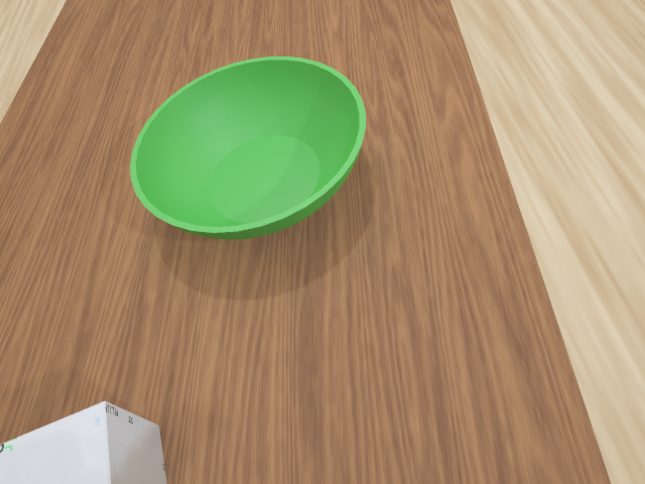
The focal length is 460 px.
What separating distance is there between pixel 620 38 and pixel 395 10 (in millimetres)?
143

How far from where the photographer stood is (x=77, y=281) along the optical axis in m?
0.24

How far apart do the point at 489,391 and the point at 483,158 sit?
0.12 metres

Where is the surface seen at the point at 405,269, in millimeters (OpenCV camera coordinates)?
(38, 13, 210)

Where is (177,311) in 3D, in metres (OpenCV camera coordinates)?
(-0.070, 0.033, 0.220)

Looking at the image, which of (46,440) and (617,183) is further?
(617,183)

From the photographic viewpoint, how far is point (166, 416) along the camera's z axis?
0.631ft

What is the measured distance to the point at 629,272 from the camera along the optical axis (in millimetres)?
192

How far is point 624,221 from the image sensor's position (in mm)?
205

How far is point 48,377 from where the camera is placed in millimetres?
212

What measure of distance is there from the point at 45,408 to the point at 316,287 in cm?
13.2

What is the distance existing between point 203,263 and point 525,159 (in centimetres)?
17.3

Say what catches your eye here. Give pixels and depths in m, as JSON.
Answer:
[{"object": "bowl", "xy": [249, 147], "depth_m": 0.268}]

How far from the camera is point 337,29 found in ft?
1.06

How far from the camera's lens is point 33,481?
146 millimetres

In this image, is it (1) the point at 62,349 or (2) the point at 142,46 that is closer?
(1) the point at 62,349

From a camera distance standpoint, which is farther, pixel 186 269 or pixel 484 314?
pixel 186 269

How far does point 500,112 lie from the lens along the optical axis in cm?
25.5
